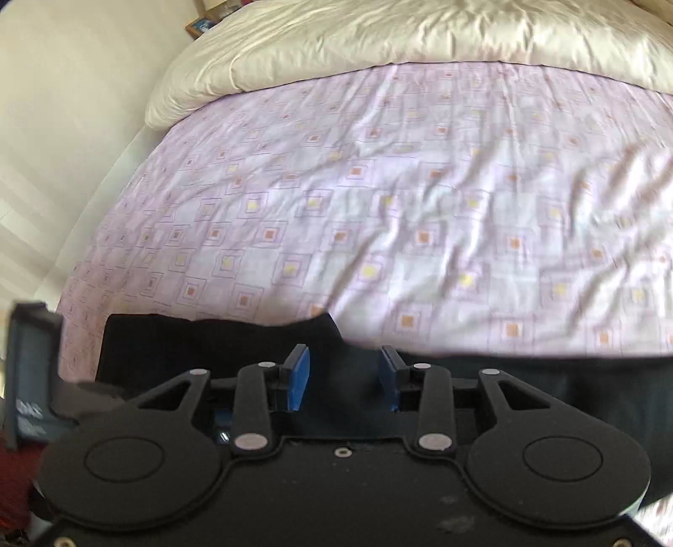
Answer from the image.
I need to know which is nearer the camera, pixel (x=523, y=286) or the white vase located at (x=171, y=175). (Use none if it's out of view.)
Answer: none
Can you estimate how far pixel (x=129, y=163) is from pixel (x=202, y=38)? Use millimetres. No need to be exact. Leave out the unit.
Answer: 827
Find a rumpled cream duvet and give the pixel. (Use none if it's out of view.)
Answer: (x=379, y=37)
